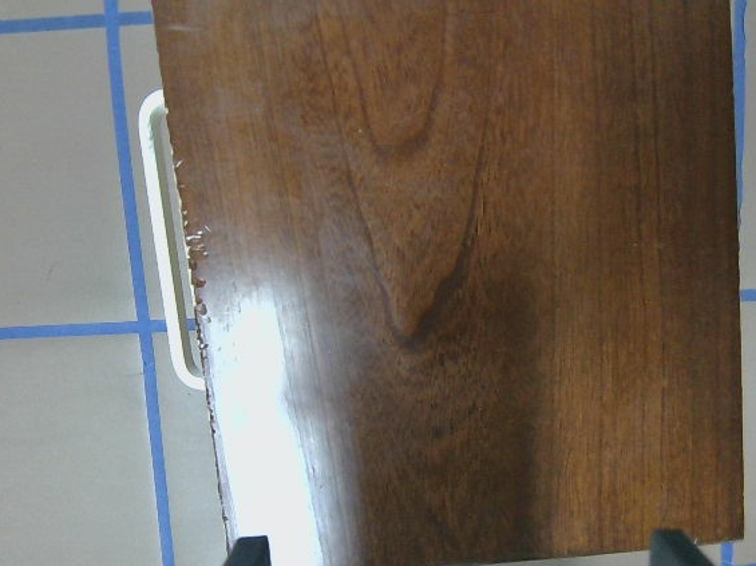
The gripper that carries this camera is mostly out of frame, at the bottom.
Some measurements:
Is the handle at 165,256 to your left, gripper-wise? Yes.
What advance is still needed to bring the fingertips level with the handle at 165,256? Approximately 19.7cm.
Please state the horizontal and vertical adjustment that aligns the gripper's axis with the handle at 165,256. Left: 15.0cm / up: 7.4cm.
